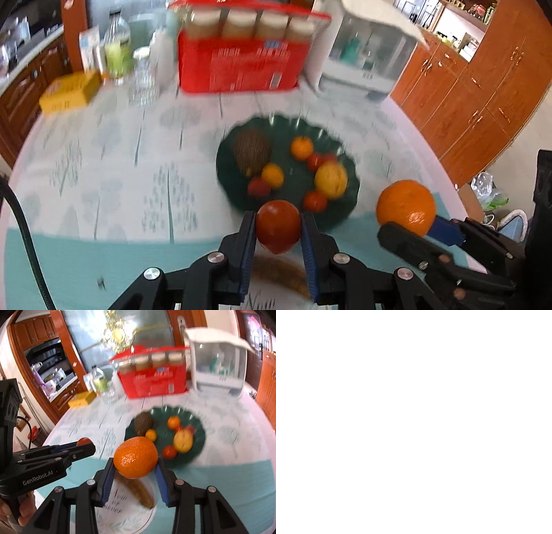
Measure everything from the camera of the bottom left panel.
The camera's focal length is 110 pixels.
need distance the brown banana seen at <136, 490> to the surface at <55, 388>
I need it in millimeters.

About 1673 millimeters

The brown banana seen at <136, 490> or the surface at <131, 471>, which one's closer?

The surface at <131, 471>

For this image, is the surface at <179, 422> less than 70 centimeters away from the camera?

Yes

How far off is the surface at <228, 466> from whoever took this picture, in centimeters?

About 20.9 centimeters

